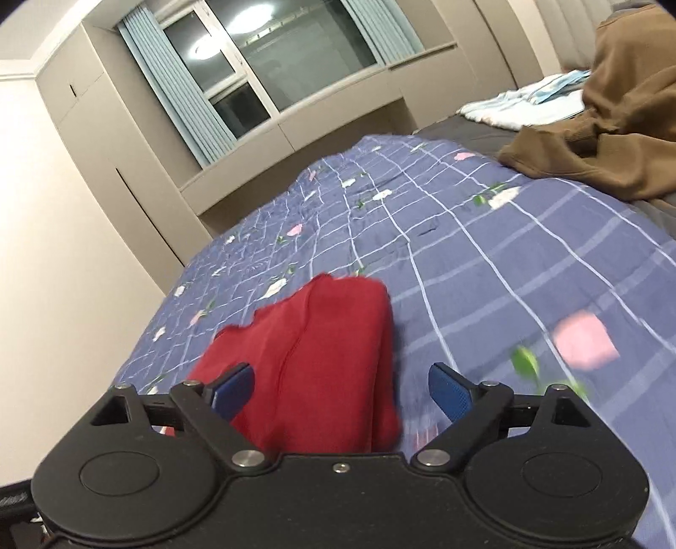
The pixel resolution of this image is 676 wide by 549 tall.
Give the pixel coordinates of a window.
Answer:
(270, 63)

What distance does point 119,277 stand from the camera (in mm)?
1568

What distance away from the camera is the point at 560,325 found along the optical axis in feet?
0.574

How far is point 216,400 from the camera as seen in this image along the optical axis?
10.3cm

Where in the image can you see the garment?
(320, 362)

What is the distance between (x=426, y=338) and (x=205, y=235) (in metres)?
1.798

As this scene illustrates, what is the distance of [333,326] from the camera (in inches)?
8.92

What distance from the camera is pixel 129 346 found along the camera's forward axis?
4.687 feet

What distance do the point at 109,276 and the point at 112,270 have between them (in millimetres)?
53

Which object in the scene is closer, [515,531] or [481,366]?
[515,531]

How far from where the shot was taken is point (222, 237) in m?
1.208

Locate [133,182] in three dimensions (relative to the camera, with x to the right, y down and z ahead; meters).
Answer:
(-1.270, -0.668, 1.540)

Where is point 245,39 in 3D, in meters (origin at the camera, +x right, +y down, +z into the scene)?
(-0.741, -1.940, 1.769)

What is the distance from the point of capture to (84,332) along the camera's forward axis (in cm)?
118.0

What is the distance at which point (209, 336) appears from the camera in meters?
0.491

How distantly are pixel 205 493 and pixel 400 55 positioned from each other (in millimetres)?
2342

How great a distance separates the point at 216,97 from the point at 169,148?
1.878 ft

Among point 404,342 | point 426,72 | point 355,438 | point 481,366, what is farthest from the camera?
point 426,72

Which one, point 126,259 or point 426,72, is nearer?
point 426,72
